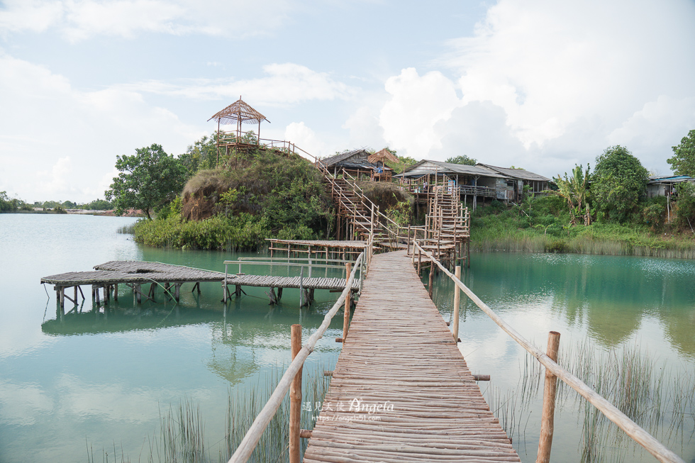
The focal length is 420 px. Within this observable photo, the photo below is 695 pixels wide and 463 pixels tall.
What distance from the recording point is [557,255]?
30.8 meters

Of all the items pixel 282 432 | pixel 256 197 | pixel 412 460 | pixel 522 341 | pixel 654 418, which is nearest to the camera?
pixel 412 460

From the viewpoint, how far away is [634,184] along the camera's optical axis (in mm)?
36375

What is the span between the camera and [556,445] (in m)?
6.38

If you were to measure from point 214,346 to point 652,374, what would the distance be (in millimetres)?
10066

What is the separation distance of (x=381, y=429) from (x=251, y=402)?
357 centimetres

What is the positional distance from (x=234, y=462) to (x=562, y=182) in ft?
142

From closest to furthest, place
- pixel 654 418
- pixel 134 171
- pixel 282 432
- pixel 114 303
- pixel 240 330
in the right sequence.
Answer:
pixel 282 432
pixel 654 418
pixel 240 330
pixel 114 303
pixel 134 171

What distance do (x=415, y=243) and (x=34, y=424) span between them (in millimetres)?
11914

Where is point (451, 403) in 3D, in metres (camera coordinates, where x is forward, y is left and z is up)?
(4.41, -1.09, -1.80)

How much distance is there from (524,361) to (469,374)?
531cm

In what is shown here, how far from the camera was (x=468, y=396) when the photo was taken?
15.0ft

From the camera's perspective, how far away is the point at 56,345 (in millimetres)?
10547

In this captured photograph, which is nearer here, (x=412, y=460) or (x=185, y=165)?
(x=412, y=460)

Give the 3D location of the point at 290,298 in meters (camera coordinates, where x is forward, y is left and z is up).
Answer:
(15.54, 2.11, -2.49)

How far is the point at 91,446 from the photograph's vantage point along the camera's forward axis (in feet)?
20.2

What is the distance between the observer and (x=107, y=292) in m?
14.6

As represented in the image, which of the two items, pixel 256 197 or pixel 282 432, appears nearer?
pixel 282 432

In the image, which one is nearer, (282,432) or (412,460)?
(412,460)

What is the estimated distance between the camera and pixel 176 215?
31.2 m

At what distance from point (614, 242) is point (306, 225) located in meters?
23.9

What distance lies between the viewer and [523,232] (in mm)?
35875

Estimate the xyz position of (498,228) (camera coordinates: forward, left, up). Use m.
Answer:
(36.62, -13.19, 0.25)
